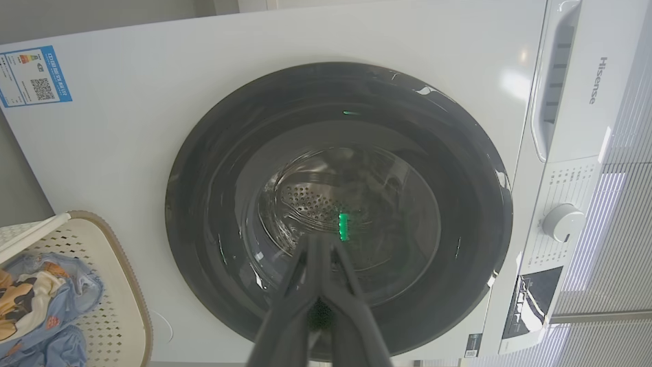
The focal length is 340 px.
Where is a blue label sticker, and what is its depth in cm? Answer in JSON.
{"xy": [24, 71], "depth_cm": 41.2}
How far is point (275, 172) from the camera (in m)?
0.481
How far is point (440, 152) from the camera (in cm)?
41.7
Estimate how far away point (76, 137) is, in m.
0.451
